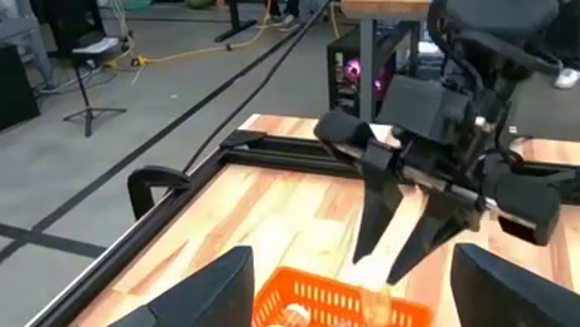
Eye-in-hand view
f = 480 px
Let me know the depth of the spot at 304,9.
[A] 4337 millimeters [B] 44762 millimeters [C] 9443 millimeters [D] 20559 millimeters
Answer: A
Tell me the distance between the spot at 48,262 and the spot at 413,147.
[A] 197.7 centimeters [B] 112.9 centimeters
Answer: A
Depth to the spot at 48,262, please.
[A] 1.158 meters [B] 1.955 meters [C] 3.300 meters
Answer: B
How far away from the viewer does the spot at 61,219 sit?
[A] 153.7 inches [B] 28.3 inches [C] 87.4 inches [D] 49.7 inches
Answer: C
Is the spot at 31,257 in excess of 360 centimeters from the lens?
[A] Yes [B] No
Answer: B
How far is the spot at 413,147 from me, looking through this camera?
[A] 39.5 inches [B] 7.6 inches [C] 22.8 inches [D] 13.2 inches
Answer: D
